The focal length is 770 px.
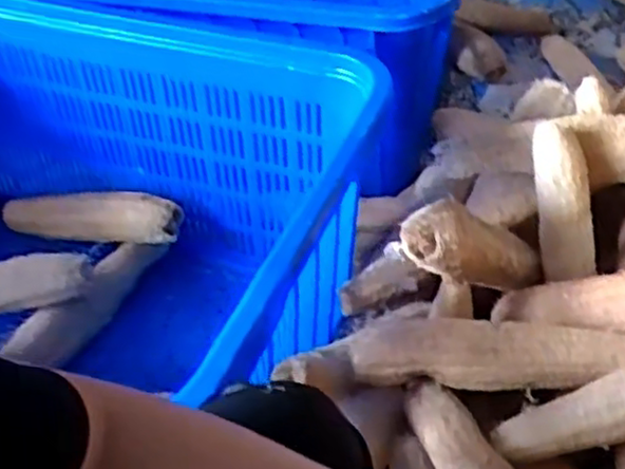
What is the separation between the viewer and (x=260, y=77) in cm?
101.2

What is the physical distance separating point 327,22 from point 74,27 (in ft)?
1.156

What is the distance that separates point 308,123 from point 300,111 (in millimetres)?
20

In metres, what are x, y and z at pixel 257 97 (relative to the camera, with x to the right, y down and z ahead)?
(-0.073, -0.181, 1.024)

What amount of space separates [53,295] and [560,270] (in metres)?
0.683

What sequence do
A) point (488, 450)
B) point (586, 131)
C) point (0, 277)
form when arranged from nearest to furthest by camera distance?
point (488, 450) → point (586, 131) → point (0, 277)

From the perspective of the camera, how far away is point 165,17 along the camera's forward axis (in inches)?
42.13

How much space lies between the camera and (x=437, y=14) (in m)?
1.011

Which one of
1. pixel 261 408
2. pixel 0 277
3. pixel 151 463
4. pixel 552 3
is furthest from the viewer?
pixel 552 3

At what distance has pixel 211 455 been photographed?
16.73 inches

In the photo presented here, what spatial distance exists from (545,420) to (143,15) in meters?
0.729

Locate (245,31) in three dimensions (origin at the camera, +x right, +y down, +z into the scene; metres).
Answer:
(-0.093, -0.282, 1.075)

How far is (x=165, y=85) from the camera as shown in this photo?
1065 mm

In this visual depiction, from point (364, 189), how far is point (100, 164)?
413mm

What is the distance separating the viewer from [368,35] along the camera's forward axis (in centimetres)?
103.1

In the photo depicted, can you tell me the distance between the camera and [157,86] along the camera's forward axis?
1072 mm

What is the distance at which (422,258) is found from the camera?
0.817m

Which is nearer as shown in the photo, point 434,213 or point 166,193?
point 434,213

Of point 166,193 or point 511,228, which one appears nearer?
point 511,228

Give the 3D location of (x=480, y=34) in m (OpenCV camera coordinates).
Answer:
(0.350, -0.416, 1.586)

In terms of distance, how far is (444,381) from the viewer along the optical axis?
0.815 m

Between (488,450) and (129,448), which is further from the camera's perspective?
(488,450)

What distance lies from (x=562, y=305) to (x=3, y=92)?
2.855 feet
